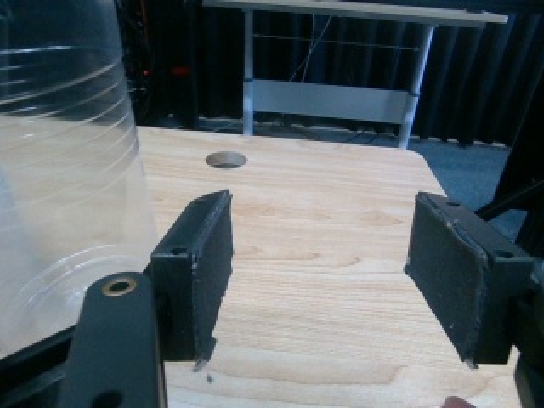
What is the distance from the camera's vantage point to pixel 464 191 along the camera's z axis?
1.640 m

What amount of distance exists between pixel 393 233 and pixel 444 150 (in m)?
1.959

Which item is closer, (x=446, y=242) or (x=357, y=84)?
(x=446, y=242)

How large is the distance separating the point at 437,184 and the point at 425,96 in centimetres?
184.2

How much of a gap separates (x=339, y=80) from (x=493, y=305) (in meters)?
2.142

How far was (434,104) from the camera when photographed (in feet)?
6.717

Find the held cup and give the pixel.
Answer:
(34,189)

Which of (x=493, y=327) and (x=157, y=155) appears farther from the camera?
(x=157, y=155)

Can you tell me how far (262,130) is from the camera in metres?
2.135

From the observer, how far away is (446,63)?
6.322 feet

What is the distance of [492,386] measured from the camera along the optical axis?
20.3 cm

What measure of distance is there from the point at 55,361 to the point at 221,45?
7.456ft

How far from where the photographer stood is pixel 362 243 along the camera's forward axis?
314 millimetres

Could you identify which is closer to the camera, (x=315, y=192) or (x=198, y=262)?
(x=198, y=262)

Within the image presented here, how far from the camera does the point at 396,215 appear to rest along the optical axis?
0.355 metres

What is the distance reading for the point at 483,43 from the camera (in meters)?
1.858

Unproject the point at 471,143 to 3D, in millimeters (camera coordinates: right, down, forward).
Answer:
(1171, -354, 2115)

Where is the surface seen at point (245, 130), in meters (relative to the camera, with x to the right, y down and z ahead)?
(-0.126, -0.359, 1.798)
